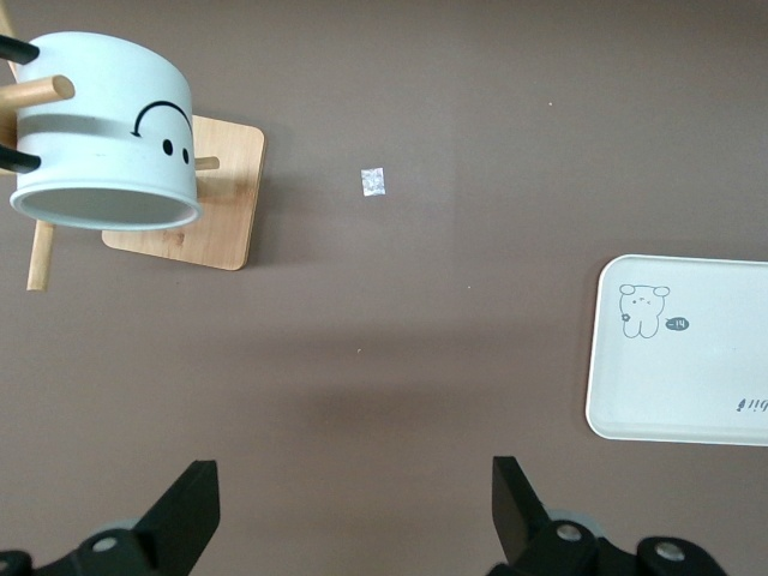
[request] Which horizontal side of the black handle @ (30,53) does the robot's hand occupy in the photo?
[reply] right
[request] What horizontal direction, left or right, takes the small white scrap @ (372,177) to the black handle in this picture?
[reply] left
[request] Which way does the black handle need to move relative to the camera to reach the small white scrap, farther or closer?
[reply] farther
